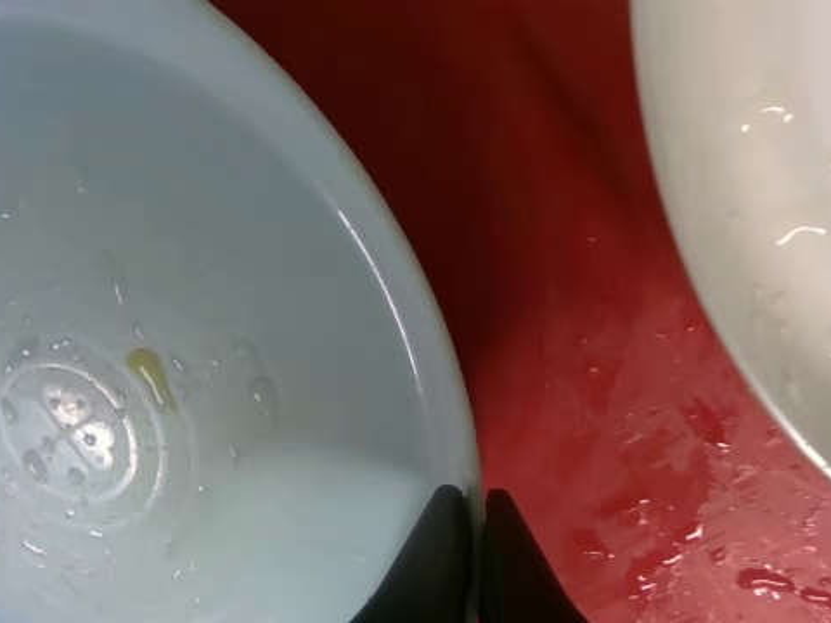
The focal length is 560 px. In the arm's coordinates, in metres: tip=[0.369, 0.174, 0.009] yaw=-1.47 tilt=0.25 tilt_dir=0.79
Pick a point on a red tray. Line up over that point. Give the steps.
Red tray: pixel (703, 468)
Spot straight below the gripper: (482, 471)
Offset right in the picture ~ 0.042 m
Offset up in the picture ~ 0.004 m
Picture right, in the arm's axes = (cos(yaw), sin(yaw)) = (cos(-1.47), sin(-1.47)) = (0.101, -0.995)
Picture up, in the arm's axes = (-sin(yaw), cos(yaw)) = (0.995, 0.101)
Move = offset right * picture right + offset up * picture up = 0.042 * (0.101, -0.995) + 0.004 * (0.995, 0.101) = (0.008, -0.041) m
New position = tip + move = (0.369, 0.174) + (0.008, -0.041) = (0.377, 0.133) m
Length of the move = sqrt(0.008**2 + (-0.041)**2) = 0.042 m
Already lined up (within 0.02 m)? 0.042 >= 0.02, so no
